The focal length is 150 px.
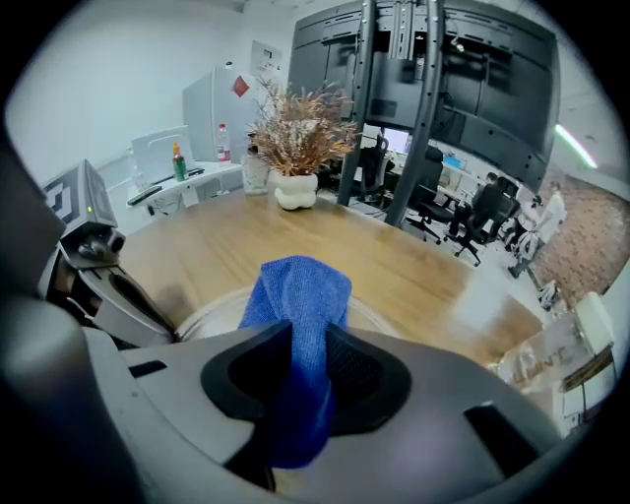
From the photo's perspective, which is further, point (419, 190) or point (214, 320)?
point (419, 190)

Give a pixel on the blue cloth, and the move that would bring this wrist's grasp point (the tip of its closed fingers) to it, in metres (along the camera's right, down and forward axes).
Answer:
[298,294], offset (-0.003, -0.019, 0.004)

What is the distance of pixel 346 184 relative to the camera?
52.3cm

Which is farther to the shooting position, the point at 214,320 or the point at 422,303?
the point at 422,303

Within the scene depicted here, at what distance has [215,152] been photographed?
38.11 inches

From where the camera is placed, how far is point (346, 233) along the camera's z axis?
11.59 inches

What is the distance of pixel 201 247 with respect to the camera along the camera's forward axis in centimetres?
23.0

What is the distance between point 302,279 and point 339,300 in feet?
0.11

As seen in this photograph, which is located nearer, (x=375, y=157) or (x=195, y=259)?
(x=195, y=259)

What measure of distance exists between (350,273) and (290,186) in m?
0.23

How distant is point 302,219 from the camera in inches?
12.77

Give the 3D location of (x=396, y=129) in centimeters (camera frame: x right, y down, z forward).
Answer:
(29.6, -42.5, 39.4)

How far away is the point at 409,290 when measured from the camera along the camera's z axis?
0.20 metres

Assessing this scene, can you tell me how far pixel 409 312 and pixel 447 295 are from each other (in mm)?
94

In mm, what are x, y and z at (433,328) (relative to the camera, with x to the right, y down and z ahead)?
(159, 101, 149)

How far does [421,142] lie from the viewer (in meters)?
0.30

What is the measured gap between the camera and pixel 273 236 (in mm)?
268

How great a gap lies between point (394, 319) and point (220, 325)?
199mm
